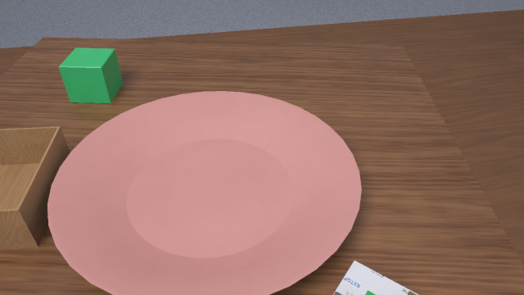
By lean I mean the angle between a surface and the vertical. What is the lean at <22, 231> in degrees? 0°
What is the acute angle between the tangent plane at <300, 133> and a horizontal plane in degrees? 28°
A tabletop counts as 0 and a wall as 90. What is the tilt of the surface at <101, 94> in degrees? 90°
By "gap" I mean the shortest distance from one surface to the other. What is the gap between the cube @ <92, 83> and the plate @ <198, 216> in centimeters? 5.7 cm
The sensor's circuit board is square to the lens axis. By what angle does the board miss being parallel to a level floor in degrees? 51°
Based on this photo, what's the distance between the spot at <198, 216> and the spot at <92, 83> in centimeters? 18.9 cm
